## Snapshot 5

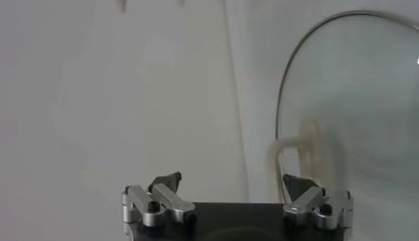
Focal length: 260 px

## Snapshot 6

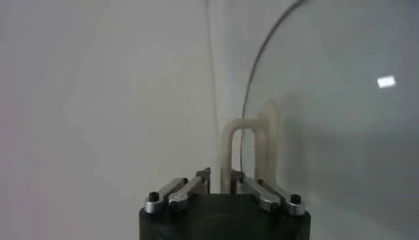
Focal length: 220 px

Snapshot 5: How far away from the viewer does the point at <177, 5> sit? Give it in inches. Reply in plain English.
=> From the lens, the point at <177, 5> is about 23.3 in away.
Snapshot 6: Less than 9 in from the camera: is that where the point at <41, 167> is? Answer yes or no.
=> no
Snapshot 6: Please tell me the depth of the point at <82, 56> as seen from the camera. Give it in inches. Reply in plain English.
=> Relative to the camera, the point at <82, 56> sits at a depth of 20.0 in.
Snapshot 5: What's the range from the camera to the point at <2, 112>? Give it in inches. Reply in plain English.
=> The distance from the camera to the point at <2, 112> is 22.0 in.
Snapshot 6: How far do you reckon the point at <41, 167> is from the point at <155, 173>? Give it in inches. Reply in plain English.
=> The segment joining the point at <41, 167> and the point at <155, 173> has a length of 10.1 in.
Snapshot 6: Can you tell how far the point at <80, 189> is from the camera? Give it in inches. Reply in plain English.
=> The point at <80, 189> sits 19.7 in from the camera.
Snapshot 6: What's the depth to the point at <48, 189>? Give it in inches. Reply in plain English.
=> The distance between the lens and the point at <48, 189> is 19.3 in.
